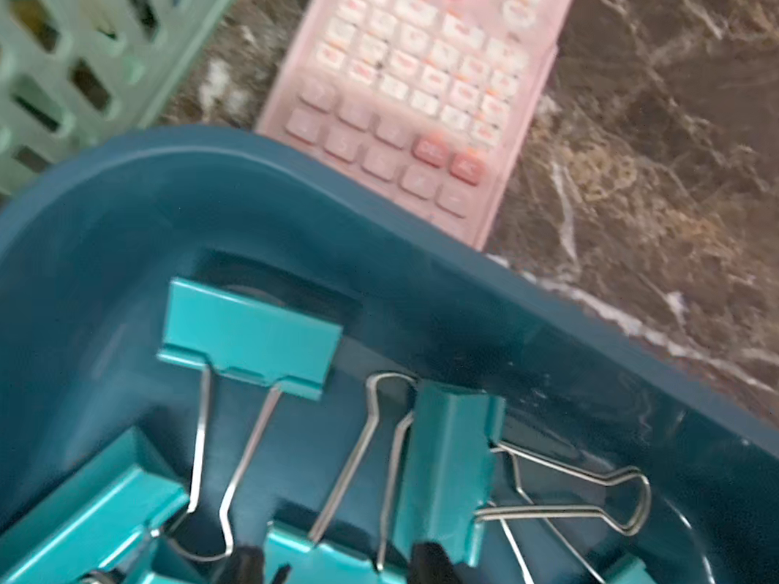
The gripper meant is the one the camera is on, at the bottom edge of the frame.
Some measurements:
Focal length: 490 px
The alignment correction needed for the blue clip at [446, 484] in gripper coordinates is 1.3 in right and 0.9 in down.
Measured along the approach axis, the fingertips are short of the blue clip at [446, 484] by 1.7 in.
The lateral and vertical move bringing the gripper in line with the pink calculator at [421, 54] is 1.1 in right and 3.2 in up.
